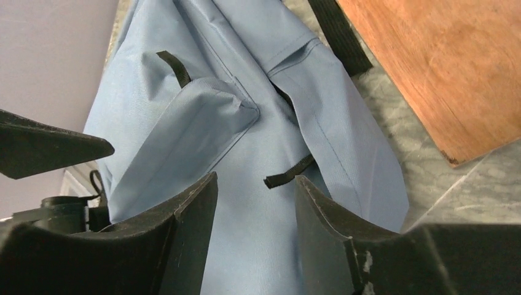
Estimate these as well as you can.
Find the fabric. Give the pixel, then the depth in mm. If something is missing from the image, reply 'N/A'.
x=258, y=233, 211 mm

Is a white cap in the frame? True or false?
false

